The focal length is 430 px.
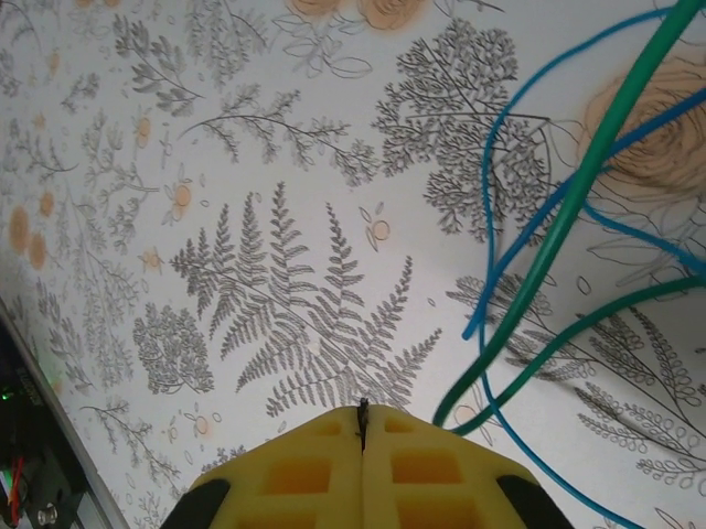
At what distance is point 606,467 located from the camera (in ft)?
0.405

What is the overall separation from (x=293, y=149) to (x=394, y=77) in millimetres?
54

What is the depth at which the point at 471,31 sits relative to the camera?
146mm

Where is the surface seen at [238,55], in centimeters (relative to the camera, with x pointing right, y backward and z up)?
(-5.7, -20.9, 10.2)

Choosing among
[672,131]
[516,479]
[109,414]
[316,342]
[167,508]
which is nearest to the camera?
[516,479]

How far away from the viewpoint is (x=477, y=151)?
0.475 feet

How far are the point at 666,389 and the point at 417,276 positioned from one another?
0.263 feet

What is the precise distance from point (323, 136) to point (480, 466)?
146 millimetres

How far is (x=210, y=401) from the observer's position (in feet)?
0.719

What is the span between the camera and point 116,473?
26.8 cm

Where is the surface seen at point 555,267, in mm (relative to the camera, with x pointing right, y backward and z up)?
(61, -131, -1)

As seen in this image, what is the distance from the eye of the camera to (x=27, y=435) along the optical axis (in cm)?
31.2

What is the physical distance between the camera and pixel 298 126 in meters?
0.188

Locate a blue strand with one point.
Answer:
(485, 184)

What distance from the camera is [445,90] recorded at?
151 mm

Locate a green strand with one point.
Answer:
[574, 211]

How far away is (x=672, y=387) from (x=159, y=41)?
288mm

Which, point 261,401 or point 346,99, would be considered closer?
point 346,99

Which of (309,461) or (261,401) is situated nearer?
(309,461)
